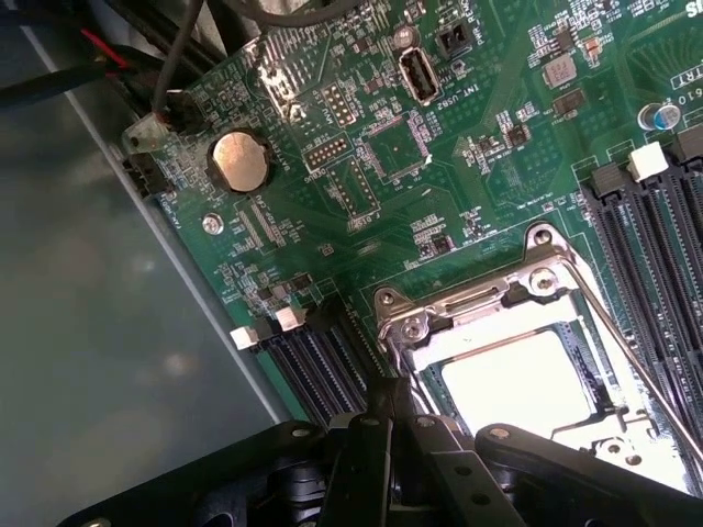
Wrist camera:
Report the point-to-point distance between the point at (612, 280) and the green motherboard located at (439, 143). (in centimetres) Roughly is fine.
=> 7 cm.
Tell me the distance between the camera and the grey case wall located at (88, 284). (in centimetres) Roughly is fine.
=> 13 cm.
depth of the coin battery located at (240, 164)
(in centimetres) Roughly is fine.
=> 14 cm.
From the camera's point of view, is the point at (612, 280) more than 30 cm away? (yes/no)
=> No.
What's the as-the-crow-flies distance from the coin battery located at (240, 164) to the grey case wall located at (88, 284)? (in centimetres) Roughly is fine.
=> 6 cm.
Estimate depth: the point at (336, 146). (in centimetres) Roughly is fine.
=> 14 cm.
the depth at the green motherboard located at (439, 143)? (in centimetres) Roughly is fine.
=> 13 cm.
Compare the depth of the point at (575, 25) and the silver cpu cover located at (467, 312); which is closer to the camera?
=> The point at (575, 25).
